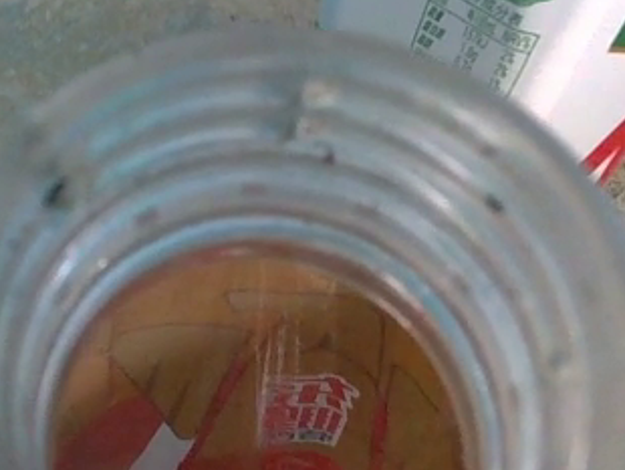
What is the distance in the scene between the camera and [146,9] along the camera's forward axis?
0.911 feet

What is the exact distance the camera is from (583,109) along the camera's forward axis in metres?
0.119

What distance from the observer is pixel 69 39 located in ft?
0.875

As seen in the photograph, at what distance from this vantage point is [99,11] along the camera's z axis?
10.81 inches

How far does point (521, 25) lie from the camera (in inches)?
4.07

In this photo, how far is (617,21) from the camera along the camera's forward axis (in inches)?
4.08

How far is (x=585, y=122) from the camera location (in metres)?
0.121
